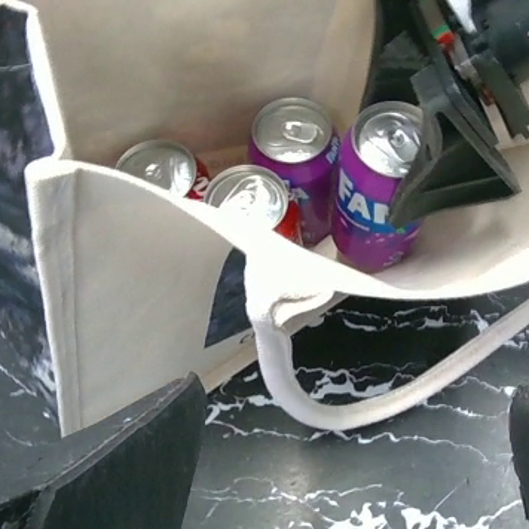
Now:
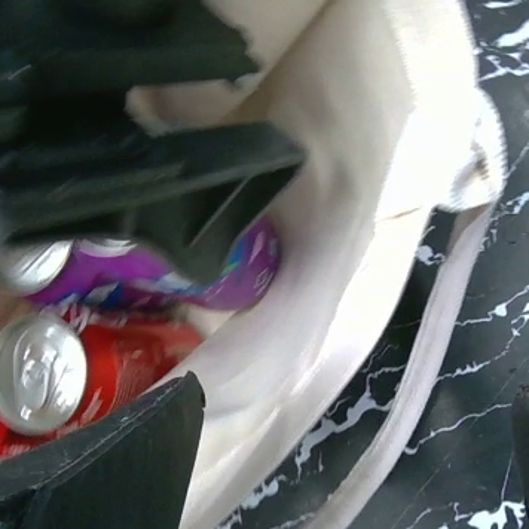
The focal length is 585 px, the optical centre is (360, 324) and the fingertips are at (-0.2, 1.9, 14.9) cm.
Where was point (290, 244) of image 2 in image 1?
[421, 251]
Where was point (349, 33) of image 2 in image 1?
out of view
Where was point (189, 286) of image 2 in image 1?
[380, 221]
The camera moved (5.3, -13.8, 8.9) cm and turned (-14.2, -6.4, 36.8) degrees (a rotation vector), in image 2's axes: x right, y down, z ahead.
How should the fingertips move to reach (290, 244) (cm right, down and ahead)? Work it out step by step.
Same point in image 1: (421, 251)
Lens distortion: small
Corrected for the turn = (421, 251) rotated by (14.2, 6.4, -36.8) degrees = (382, 58)
Shift in y = 58 - 244 = -186 px
Pixels from centre = 58 - 324 = -266 px
Depth = (focal length * move down - pixels from centre * move ahead) / shift = (585 * (-13.8) - (-266) * 8.9) / (-186) = (-8073 - (-2367.4)) / (-186) = -5705.6 / (-186) = 30.7 cm
Right of the camera = (x - centre x) * depth / focal length = (290 - 360) * 30.7 / 585 = -3.7 cm
Down from the camera = (y - centre y) * depth / focal length = (244 - 324) * 30.7 / 585 = -4.2 cm
Offset = (right, down, depth) - fingertips = (-3.7, -4.2, 30.7) - (-0.2, 1.9, 14.9) = (-3.5, -6.1, 15.8) cm
If I closed now, would that point be between the fingertips? no
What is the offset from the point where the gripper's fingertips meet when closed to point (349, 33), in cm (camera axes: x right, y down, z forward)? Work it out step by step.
Same point in image 1: out of view, so can't triangulate
Depth by eye: about 20.8 cm
Right of the camera: about -0.4 cm
Down from the camera: about -10.5 cm
Offset = (right, down, depth) - fingertips = (-0.4, -10.5, 20.8) - (-0.2, 1.9, 14.9) = (-0.2, -12.4, 5.9) cm
If I closed now, would that point be between the fingertips? no
